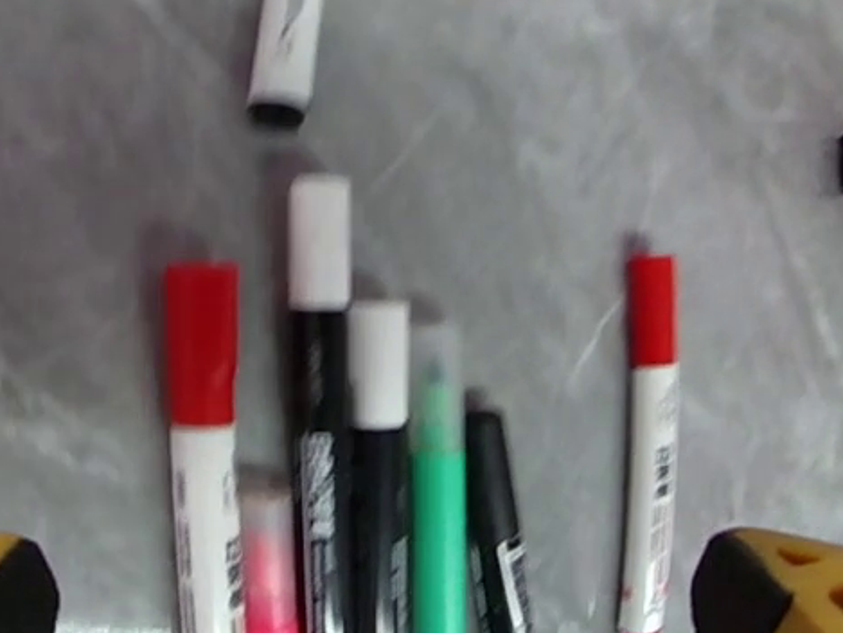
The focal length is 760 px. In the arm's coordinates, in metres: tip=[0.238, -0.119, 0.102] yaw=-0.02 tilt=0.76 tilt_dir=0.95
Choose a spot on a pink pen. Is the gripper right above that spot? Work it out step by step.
Pink pen: pixel (265, 497)
Going straight down, the gripper lands at: (213, 467)
Error right in the image: about 0.015 m
Error up in the image: about -0.011 m
Image right, in the arm's axes = (cos(yaw), sin(yaw)) = (cos(-0.02), sin(-0.02)) = (1.000, -0.020)
Image up, in the arm's axes = (-sin(yaw), cos(yaw)) = (0.020, 1.000)
Move = error right * image right + error up * image up = 0.015 * (1.000, -0.020) + (-0.011) * (0.020, 1.000) = (0.015, -0.011) m
Target = tip + move = (0.238, -0.119) + (0.015, -0.011) = (0.253, -0.130) m
Distance to move = sqrt(0.015^2 + (-0.011)^2) = 0.019 m
Lined up (within 0.02 m)? 0.019 < 0.02, so yes
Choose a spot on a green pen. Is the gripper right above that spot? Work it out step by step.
Green pen: pixel (439, 452)
Going straight down, the gripper lands at: (213, 467)
Error right in the image: about 0.063 m
Error up in the image: about -0.001 m
Image right, in the arm's axes = (cos(yaw), sin(yaw)) = (cos(-0.02), sin(-0.02)) = (1.000, -0.020)
Image up, in the arm's axes = (-sin(yaw), cos(yaw)) = (0.020, 1.000)
Move = error right * image right + error up * image up = 0.063 * (1.000, -0.020) + (-0.001) * (0.020, 1.000) = (0.063, -0.002) m
Target = tip + move = (0.238, -0.119) + (0.063, -0.002) = (0.301, -0.121) m
Distance to move = sqrt(0.063^2 + (-0.002)^2) = 0.063 m
Lined up (within 0.02 m)? 0.063 >= 0.02, so no
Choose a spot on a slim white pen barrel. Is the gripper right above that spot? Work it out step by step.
Slim white pen barrel: pixel (655, 383)
Going straight down, the gripper lands at: (213, 467)
Error right in the image: about 0.150 m
Error up in the image: about 0.012 m
Image right, in the arm's axes = (cos(yaw), sin(yaw)) = (cos(-0.02), sin(-0.02)) = (1.000, -0.020)
Image up, in the arm's axes = (-sin(yaw), cos(yaw)) = (0.020, 1.000)
Move = error right * image right + error up * image up = 0.150 * (1.000, -0.020) + 0.012 * (0.020, 1.000) = (0.150, 0.009) m
Target = tip + move = (0.238, -0.119) + (0.150, 0.009) = (0.388, -0.110) m
Distance to move = sqrt(0.150^2 + 0.009^2) = 0.150 m
Lined up (within 0.02 m)? 0.150 >= 0.02, so no
